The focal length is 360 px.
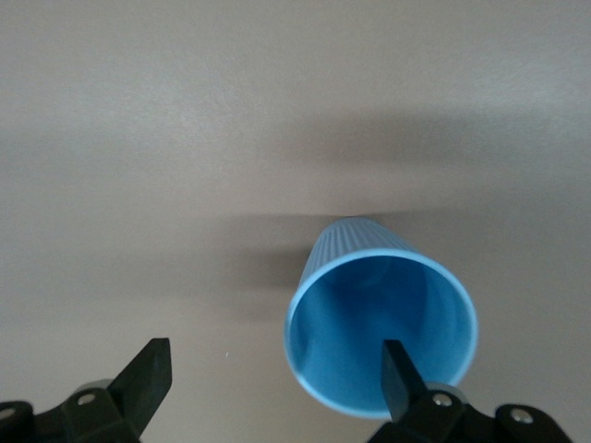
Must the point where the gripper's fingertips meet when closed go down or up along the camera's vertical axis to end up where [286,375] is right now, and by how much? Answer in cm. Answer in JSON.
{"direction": "down", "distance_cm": 5.6}

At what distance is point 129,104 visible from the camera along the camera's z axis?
0.231m

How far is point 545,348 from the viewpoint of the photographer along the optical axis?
0.270m

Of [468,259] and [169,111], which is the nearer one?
[169,111]

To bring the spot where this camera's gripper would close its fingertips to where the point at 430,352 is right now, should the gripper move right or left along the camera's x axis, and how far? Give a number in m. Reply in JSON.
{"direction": "right", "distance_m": 0.077}

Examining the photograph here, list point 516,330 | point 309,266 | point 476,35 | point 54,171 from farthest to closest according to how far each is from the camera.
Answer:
point 516,330
point 54,171
point 476,35
point 309,266

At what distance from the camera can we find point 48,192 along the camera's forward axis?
0.247 m

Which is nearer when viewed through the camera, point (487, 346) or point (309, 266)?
point (309, 266)

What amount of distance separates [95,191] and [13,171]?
57 mm

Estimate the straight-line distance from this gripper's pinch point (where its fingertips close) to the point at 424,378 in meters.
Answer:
0.071

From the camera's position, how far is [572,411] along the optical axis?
0.284 meters

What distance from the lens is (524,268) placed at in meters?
0.254

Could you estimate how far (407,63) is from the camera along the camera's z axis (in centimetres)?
22.1

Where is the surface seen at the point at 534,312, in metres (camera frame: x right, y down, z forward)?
(0.174, 0.064, 0.262)

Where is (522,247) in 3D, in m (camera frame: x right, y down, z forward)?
(0.157, 0.016, 0.250)

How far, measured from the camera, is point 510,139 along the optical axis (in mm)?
231

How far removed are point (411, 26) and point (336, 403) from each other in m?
0.214

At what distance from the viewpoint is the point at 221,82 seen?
0.743ft

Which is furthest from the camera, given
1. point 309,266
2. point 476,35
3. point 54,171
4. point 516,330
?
point 516,330

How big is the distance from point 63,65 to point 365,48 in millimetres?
191

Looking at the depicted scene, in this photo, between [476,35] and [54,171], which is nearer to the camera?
[476,35]

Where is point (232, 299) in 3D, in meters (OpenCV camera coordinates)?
(-0.049, 0.055, 0.265)

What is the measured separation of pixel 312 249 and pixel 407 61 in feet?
0.432

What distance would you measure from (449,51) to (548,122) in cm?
8.0

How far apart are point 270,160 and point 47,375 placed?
0.250 metres

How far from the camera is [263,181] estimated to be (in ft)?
0.794

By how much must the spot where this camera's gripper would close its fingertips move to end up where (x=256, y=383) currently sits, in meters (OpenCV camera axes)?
(-0.023, 0.063, 0.119)
